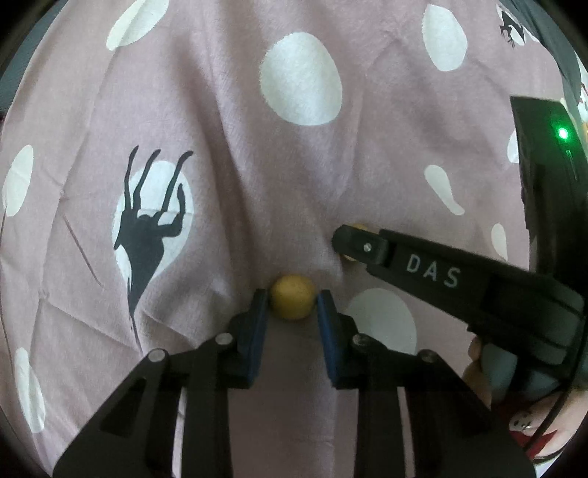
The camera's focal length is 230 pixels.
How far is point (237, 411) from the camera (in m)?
0.090
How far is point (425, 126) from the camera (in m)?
0.183
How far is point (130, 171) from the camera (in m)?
0.095
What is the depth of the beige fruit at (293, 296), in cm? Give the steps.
True size ≈ 2.5 cm
Edges: (293, 274), (293, 320)
Apparent size = 320 - 274 = 46 px
Distance = focal length × true size / apparent size = 230 × 2.5 / 46 = 12.5 cm
